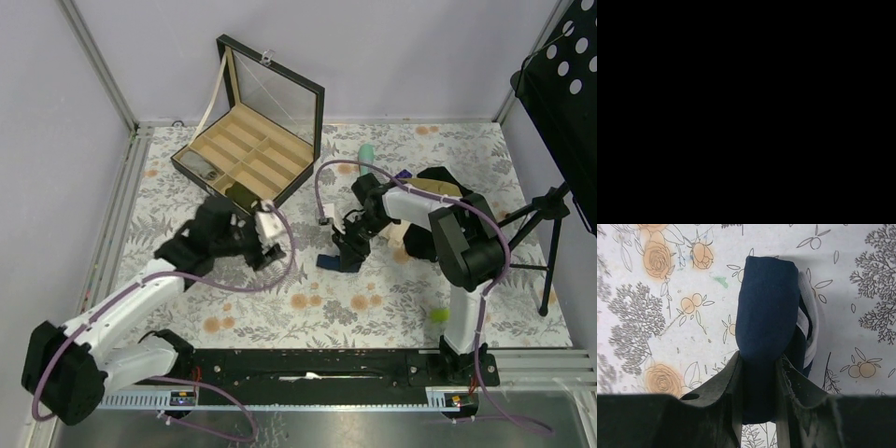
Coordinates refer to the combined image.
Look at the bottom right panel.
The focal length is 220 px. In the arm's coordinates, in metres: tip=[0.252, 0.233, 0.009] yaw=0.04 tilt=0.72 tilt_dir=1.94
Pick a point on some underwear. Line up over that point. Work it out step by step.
Underwear: at (767, 306)
Spot straight below the gripper: (759, 356)
Gap right in the picture: about 0.011 m
Gap up in the picture: about 0.037 m
Picture right, in the arm's axes = (cos(yaw), sin(yaw)) = (cos(0.04), sin(0.04)) = (0.999, 0.040)
Picture up, in the arm's axes = (-sin(yaw), cos(yaw)) = (-0.040, 0.999)
Move = gap right * picture right + gap up * picture up = 0.011 * (0.999, 0.040) + 0.037 * (-0.040, 0.999) = (0.010, 0.037) m
Goal = tip + move = (0.252, 0.233) + (0.010, 0.037) = (0.262, 0.270) m
Length of the move = sqrt(0.010^2 + 0.037^2) = 0.038 m
Lined up to begin with (within 0.02 m)? 0.038 >= 0.02, so no
